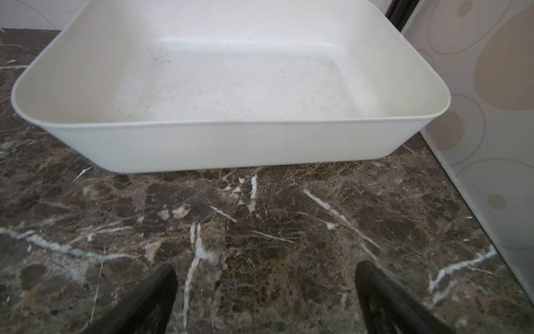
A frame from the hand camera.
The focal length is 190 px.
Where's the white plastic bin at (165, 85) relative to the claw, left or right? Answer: Left
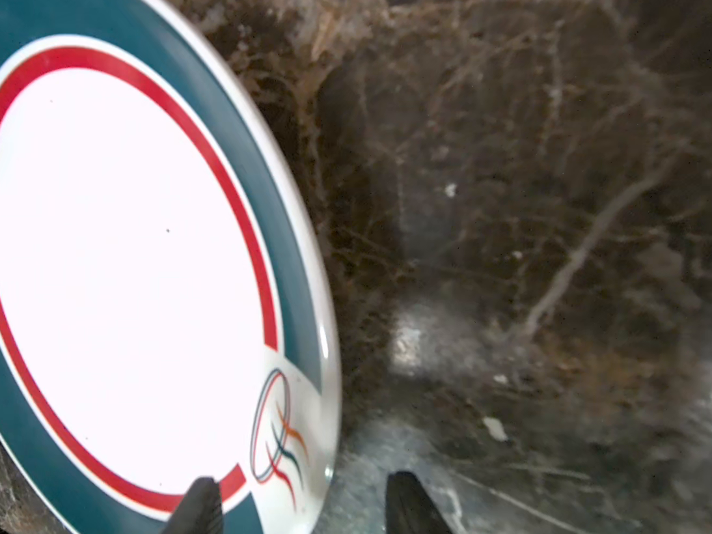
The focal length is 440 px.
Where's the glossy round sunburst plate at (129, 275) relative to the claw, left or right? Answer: Left
